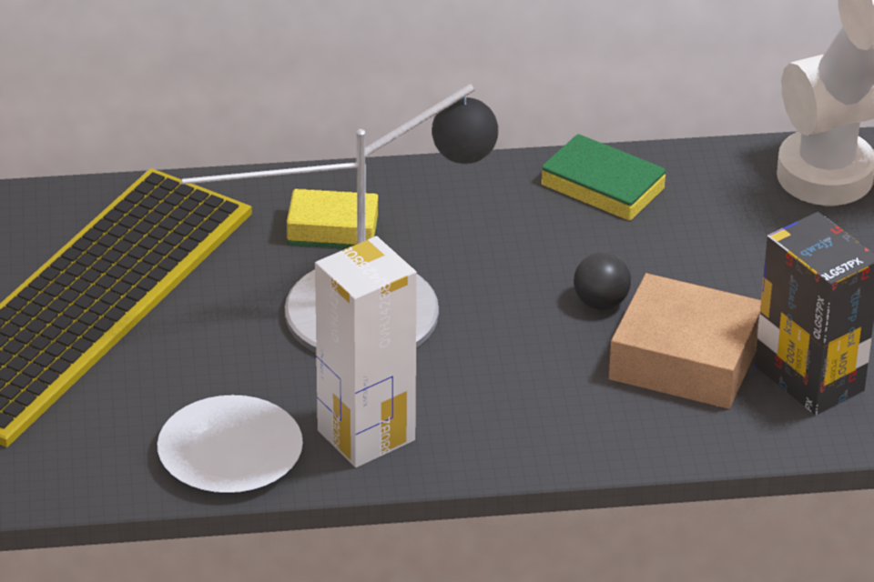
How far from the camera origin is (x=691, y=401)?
10.254 ft

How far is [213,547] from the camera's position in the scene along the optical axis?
4011mm

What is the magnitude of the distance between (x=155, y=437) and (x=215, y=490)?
4.41 inches

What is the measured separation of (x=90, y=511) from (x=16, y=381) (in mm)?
190

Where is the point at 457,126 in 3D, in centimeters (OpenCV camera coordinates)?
(2.0, -16.1, 309.2)

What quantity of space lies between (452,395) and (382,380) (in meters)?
0.149

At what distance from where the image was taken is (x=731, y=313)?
3.152m

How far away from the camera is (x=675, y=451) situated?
10.064ft

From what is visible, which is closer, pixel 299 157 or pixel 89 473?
pixel 89 473

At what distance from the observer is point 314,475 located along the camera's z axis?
3036 mm

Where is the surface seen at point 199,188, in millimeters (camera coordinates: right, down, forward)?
(-254, -109, 3363)

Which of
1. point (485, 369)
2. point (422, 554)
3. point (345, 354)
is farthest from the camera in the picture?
point (422, 554)

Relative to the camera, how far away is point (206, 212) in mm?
3326

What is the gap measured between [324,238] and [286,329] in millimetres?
139

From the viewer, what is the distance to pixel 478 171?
3.416m

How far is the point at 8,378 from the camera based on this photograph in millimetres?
3115

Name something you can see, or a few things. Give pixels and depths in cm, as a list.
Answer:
- keyboard [103,288]: 322.6 cm

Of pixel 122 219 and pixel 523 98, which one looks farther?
pixel 523 98
